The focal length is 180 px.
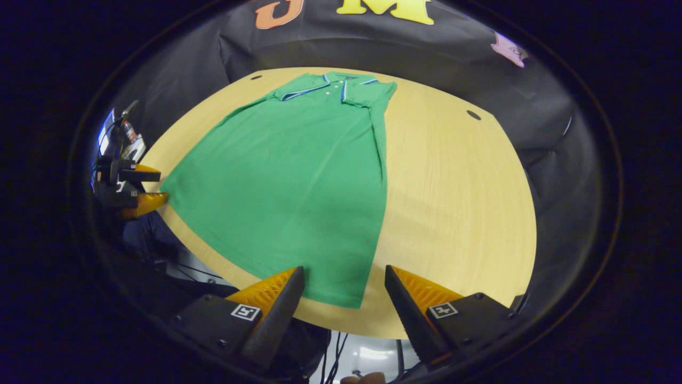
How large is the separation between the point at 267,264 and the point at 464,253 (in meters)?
0.23

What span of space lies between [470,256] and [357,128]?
0.28m

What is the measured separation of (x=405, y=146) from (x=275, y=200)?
0.21m

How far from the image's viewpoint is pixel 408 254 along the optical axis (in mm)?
166

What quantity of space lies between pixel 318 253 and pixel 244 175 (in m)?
0.16

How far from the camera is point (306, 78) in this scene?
1.370 ft

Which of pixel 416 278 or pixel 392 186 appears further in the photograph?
pixel 392 186

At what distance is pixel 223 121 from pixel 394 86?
48.0 cm

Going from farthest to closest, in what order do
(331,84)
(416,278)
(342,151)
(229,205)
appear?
(331,84) > (342,151) > (229,205) > (416,278)

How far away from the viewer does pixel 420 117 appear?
309mm

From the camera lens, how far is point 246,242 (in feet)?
0.56

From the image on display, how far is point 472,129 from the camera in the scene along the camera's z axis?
0.31m

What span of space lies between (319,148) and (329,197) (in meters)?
0.10

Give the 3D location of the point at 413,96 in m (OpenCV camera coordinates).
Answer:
(0.206, -0.324, 0.377)

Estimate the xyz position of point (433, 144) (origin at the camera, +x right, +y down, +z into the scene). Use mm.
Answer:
(162, -103, 258)

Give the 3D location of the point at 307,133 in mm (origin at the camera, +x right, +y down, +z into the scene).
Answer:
(-58, -120, 265)

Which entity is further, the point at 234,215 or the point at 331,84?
the point at 331,84

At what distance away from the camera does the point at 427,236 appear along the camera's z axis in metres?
0.18

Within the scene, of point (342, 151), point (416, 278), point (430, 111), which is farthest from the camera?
point (430, 111)

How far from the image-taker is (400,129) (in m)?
0.28

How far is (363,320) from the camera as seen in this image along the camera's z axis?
12.8cm

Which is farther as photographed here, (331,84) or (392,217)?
(331,84)

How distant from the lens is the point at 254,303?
7.5 cm
